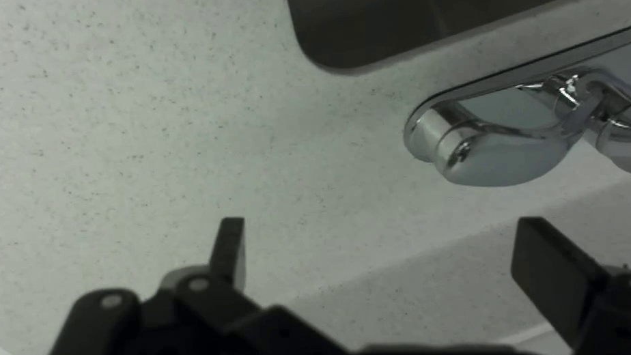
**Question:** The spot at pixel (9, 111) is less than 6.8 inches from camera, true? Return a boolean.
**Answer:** false

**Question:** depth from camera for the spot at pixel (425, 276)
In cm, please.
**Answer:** 45 centimeters

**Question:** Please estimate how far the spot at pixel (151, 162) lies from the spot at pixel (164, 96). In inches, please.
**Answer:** 2 inches

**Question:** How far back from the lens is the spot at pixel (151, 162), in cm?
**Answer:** 32 centimeters

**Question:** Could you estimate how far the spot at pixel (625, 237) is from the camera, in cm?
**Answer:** 44 centimeters

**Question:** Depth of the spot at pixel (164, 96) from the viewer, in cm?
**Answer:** 30 centimeters

